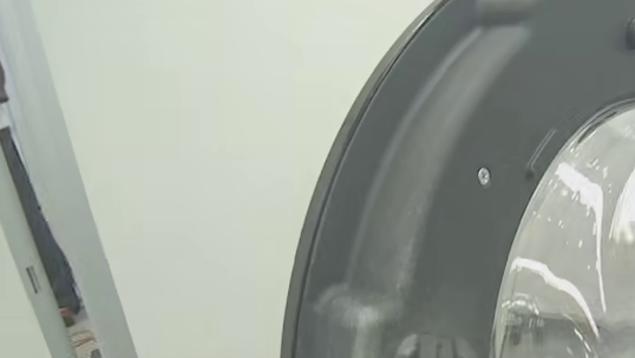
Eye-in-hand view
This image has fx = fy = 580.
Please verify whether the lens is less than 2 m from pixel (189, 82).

Yes.

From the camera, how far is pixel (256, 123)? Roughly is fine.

Its depth is about 0.93 m.

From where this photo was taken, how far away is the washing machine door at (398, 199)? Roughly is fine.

Depth: 0.23 m.

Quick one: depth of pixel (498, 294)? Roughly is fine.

The depth is 0.25 m.

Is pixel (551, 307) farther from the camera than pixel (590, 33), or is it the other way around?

That's pixel (590, 33).

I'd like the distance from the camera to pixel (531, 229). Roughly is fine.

Roughly 0.26 m.

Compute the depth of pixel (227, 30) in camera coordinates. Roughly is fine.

The depth is 0.91 m.

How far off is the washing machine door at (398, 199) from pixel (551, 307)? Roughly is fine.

It comes to 0.09 m.

